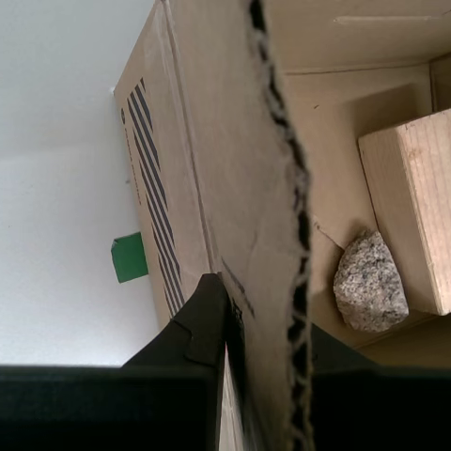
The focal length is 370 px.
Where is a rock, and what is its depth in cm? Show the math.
Position in the image: (367, 286)
Edge pixels: (350, 244), (383, 330)
Size in pixels = √((383 − 350)² + (330 − 244)²) = 92 px
Physical size ≈ 6.1 cm
Depth = focal length × physical size ÷ size in pixels = 370 × 6.1 ÷ 92 = 24.5 cm
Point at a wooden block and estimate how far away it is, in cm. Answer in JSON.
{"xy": [422, 163], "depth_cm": 21.9}
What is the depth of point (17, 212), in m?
0.191
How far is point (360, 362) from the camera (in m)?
0.059
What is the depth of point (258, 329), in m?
0.074
